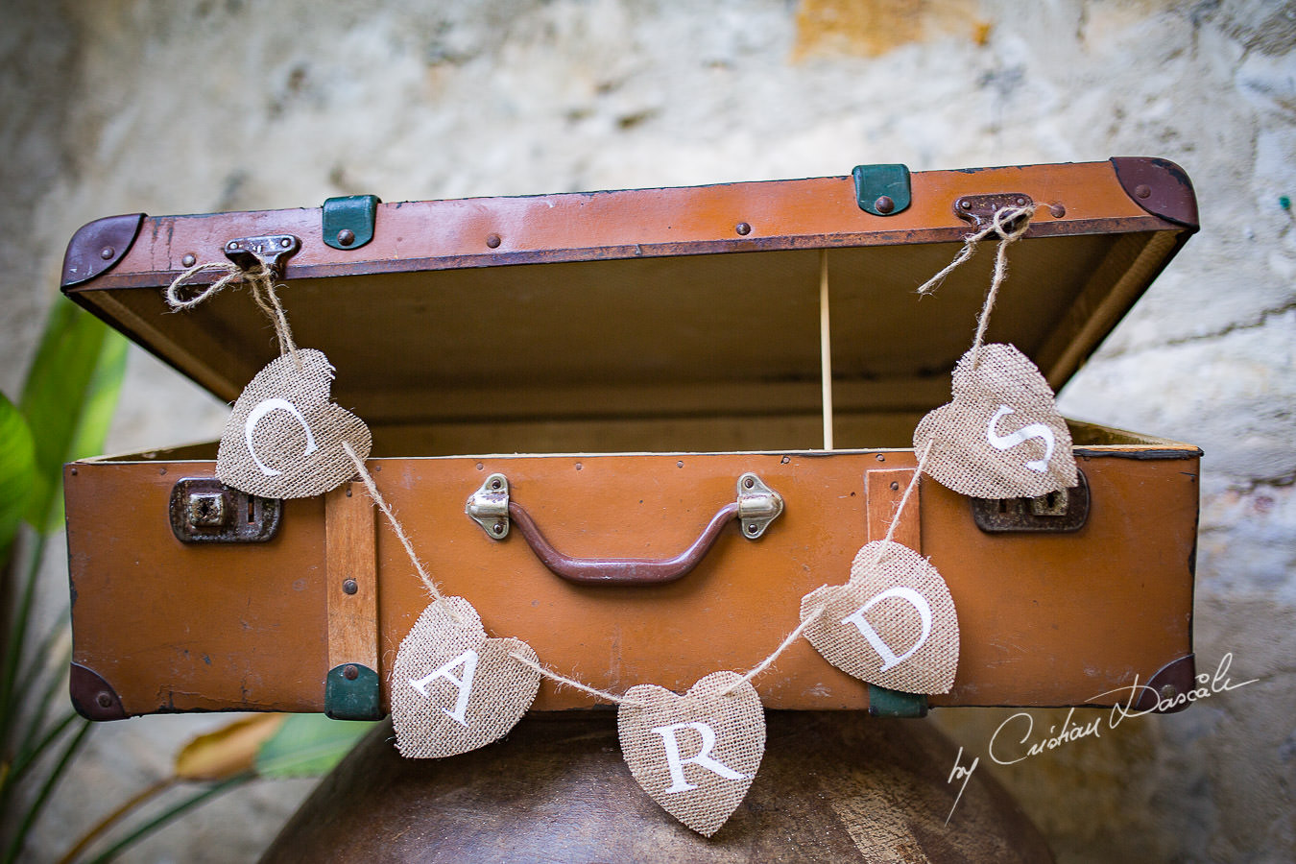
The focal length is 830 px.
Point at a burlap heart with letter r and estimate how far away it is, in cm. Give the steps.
Position in the image: (695, 746)
Edge pixels: (677, 694), (718, 829)
Apparent size = √((718 − 677)² + (829 − 694)²) = 141 px
Actual size ≈ 7.1 cm
Distance from the camera = focal length × actual size / apparent size = 830 × 7.1 / 141 = 41.8 cm
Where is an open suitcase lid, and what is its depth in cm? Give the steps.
Position in the image: (654, 290)
Edge pixels: (85, 306), (1182, 244)
Apparent size = √((1182 − 85)² + (306 − 244)²) = 1099 px
Actual size ≈ 72.4 cm
Distance from the camera = focal length × actual size / apparent size = 830 × 72.4 / 1099 = 54.7 cm
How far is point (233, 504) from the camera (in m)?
0.463
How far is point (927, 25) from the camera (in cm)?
77.8
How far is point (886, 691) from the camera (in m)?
0.439
